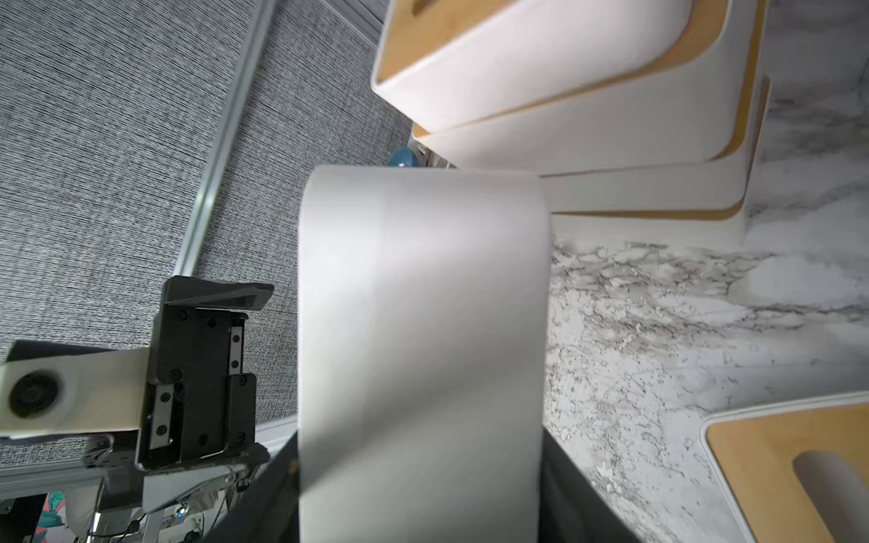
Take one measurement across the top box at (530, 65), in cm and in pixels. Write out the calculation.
Actual size ≈ 17.1 cm
Edges: (374, 65), (642, 65)
Apparent size = 642 − 374 = 268 px
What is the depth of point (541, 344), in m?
0.073
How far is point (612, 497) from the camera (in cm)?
6.3
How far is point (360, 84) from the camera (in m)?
0.787
